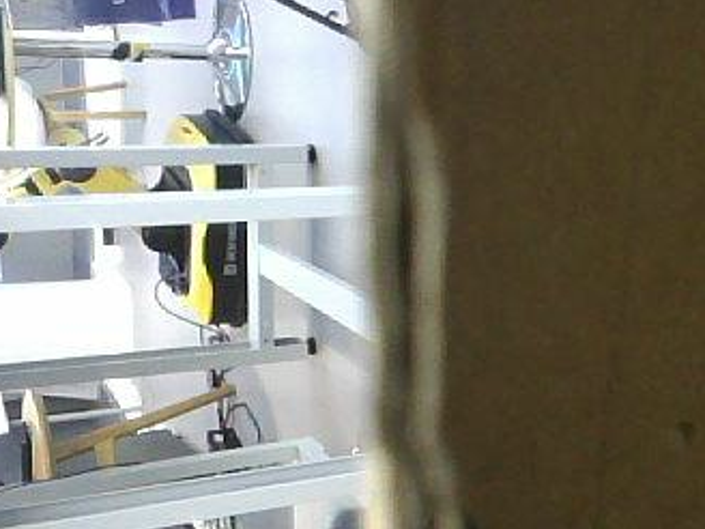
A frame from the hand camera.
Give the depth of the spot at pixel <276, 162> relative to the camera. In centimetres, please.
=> roughly 261.4 cm
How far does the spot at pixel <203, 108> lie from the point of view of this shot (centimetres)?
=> roughly 315.6 cm
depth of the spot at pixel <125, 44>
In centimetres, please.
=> roughly 310.0 cm
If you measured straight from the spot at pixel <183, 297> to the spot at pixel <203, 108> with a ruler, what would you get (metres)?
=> roughly 0.559 m
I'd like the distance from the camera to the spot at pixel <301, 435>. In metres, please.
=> roughly 2.763 m
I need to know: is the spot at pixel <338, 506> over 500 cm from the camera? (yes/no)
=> no
